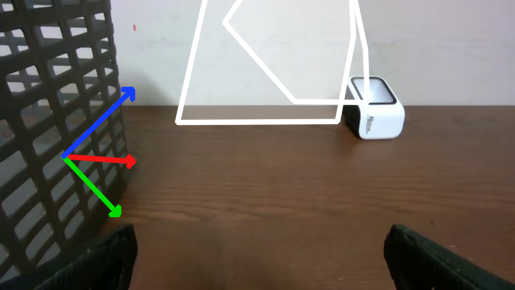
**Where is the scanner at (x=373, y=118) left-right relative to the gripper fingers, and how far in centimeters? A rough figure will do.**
21 to the right

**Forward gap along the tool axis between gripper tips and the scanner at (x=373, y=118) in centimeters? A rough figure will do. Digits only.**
38

